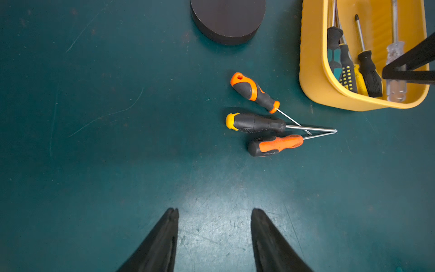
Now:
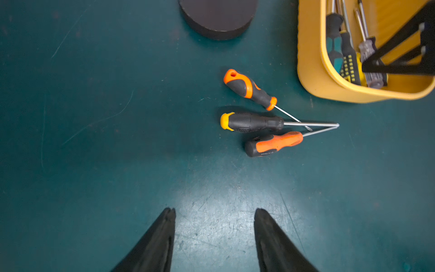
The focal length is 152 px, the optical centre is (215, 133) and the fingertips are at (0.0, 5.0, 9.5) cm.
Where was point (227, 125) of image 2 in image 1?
[232, 124]
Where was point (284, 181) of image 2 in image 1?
[284, 182]
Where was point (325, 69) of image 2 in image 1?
[326, 77]
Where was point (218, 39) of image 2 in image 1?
[226, 44]
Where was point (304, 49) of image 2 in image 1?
[306, 58]
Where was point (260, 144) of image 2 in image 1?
[263, 144]
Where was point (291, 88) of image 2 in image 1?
[293, 93]
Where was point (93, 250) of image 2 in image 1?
[96, 242]
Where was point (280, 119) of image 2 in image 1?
[282, 122]
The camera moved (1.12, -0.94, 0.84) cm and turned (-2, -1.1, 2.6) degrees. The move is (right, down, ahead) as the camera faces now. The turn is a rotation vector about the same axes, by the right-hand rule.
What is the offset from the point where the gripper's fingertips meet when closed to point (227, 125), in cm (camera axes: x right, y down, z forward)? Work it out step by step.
In image 1: (232, 124)
Lens distortion: small
With the camera's turn undone = (232, 124) rotated by (2, 1.1, -2.6) degrees = (234, 118)
Disparity in x = 234 − 227 = 7 px, too small to triangulate
Depth ≈ 19.7 cm
Right of the camera ≈ 1.4 cm
Down from the camera ≈ -1.0 cm
From the fingertips = (right, down, depth) − fingertips = (1.4, -1.0, 19.7) − (0.0, 5.0, 9.5) = (1.4, -6.0, 10.2) cm
Is that point where the fingertips would close? no
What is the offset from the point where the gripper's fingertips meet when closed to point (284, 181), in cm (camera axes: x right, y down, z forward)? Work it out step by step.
In image 1: (284, 182)
Lens distortion: small
With the camera's turn undone = (284, 182) rotated by (2, 1.1, -2.6) degrees = (289, 173)
Disparity in y = 173 − 181 = -8 px, too small to triangulate
Depth ≈ 21.9 cm
Right of the camera ≈ 9.8 cm
Down from the camera ≈ 6.5 cm
From the fingertips = (right, down, depth) − fingertips = (9.8, 6.5, 21.9) − (0.0, 5.0, 9.5) = (9.8, 1.5, 12.4) cm
Is that point where the fingertips would close? no
